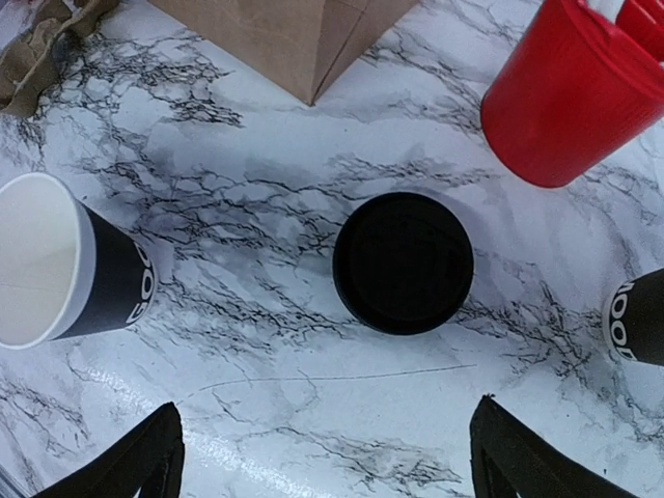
Range to the cup at (75, 277)? (Unit: millimetres)
=> The cup at (75, 277) sits about 124 mm away.
open gripper how much for the black lid at (402, 251)? (Unit: millimetres)
=> roughly 84 mm
Could you estimate how far the black lid at (402, 251) is from the camera? (Unit: millimetres)
=> It's about 207 mm away.
